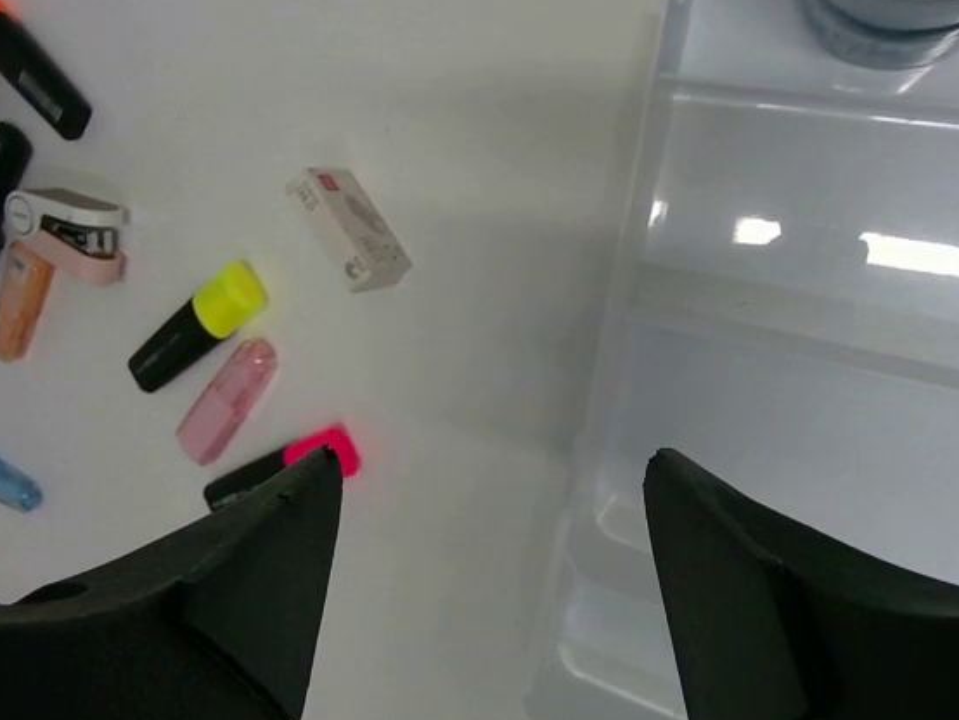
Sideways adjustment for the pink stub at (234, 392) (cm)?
13.6cm to the left, more or less.
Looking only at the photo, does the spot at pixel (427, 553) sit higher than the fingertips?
No.
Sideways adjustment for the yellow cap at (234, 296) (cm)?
12.8cm to the left, more or less.
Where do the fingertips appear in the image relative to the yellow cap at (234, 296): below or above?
In the image, the fingertips are below the yellow cap at (234, 296).
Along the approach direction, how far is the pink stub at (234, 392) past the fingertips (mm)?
137mm along the approach axis.
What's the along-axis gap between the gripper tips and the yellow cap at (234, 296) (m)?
Approximately 0.160m.
